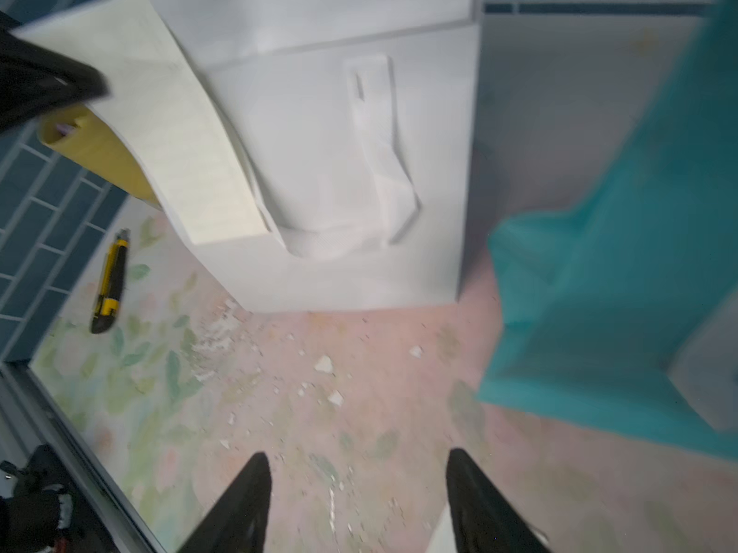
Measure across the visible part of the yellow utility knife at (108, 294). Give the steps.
True span ≈ 16.3 cm
Edge pixels: (101, 332), (123, 229)
Apparent span = √((123 - 101)² + (332 - 229)²) = 105 px
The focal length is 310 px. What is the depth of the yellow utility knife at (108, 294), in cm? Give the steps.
Distance from the camera = focal length × true span / apparent span = 310 × 16.3 / 105 = 48.1 cm
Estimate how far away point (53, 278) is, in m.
0.566
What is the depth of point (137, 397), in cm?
41.5
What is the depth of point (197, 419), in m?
0.373
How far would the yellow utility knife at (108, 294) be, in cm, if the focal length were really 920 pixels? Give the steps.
Distance from the camera = focal length × true span / apparent span = 920 × 16.3 / 105 = 142.8 cm
